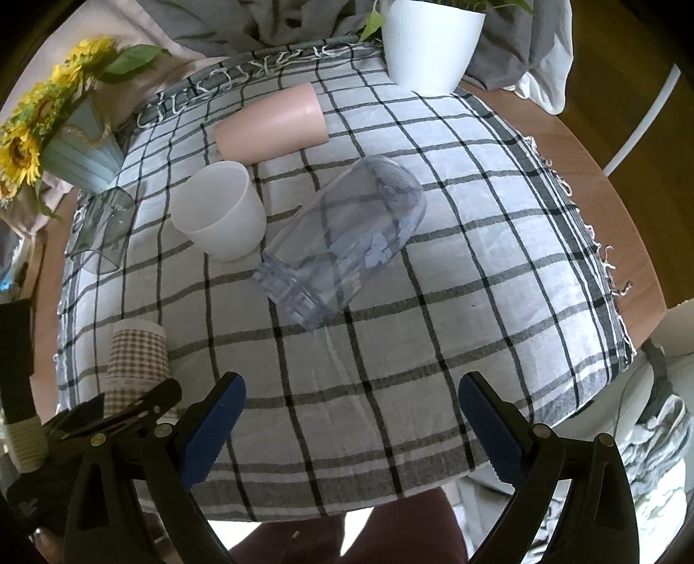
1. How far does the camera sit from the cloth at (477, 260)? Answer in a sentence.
From the viewpoint of this photo, the cloth at (477, 260) is 21.0 cm away.
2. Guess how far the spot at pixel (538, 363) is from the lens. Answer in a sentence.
The spot at pixel (538, 363) sits 18.0 cm from the camera.
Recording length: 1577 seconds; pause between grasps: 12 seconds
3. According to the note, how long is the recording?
The recording is 1577 seconds long.
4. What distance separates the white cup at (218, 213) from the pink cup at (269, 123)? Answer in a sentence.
The Euclidean distance from the white cup at (218, 213) to the pink cup at (269, 123) measures 11.6 cm.
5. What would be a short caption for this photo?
Gripper over a table of assorted containers
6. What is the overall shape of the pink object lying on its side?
Roughly cylindrical
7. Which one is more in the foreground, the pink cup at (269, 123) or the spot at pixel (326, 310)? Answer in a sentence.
Between the pink cup at (269, 123) and the spot at pixel (326, 310), the one that comes first in depth is the spot at pixel (326, 310).
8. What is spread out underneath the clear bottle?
A checked tablecloth
